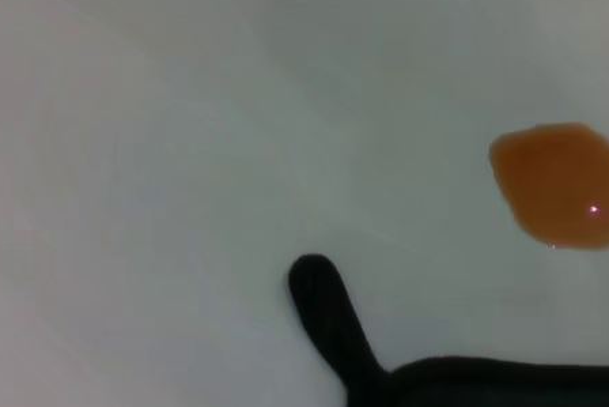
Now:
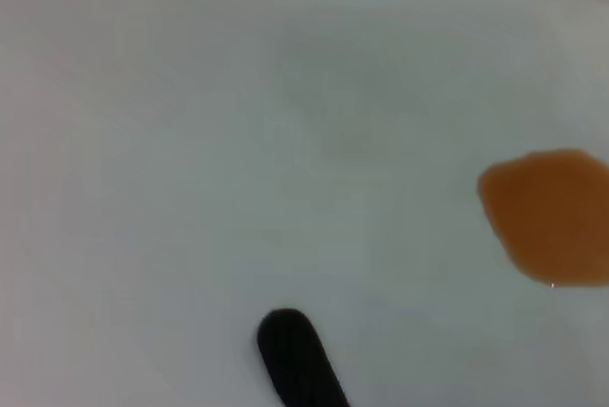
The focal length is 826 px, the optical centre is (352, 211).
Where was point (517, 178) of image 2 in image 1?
[526, 149]
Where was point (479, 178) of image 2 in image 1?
[490, 146]
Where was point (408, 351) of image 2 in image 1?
[422, 299]
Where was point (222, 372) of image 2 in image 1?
[255, 308]
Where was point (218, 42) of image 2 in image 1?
[256, 9]
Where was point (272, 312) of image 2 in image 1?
[301, 257]
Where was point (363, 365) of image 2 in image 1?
[381, 309]
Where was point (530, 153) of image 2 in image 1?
[539, 126]
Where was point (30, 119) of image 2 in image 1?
[83, 71]
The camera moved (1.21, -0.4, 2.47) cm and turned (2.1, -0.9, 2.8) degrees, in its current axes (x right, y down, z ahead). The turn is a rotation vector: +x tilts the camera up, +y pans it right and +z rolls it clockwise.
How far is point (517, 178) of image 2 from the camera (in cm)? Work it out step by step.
Match in image 1: (526, 149)
Lens distortion: small
Without the rotation = (526, 149) rotated by (-2.1, 0.9, -2.8) degrees = (537, 170)
Disparity in x = 537 - 517 = 20 px
Pixels from centre = 537 - 352 = 185 px
Depth = (focal length * move right - pixels from centre * move ahead) / disparity = (826 * 1.21 - 185 * 2.47) / 20 = (999.46 - 456.95) / 20 = 542.51 / 20 = 27.1 cm
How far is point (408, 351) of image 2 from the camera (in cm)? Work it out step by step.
Match in image 1: (422, 299)
Lens distortion: small
Without the rotation = (422, 299) rotated by (-2.1, 0.9, -2.8) degrees = (440, 326)
Disparity in x = 440 - 408 = 32 px
Pixels from centre = 440 - 352 = 88 px
Depth = (focal length * move right - pixels from centre * move ahead) / disparity = (826 * 1.21 - 88 * 2.47) / 32 = (999.46 - 217.36) / 32 = 782.1 / 32 = 24.4 cm
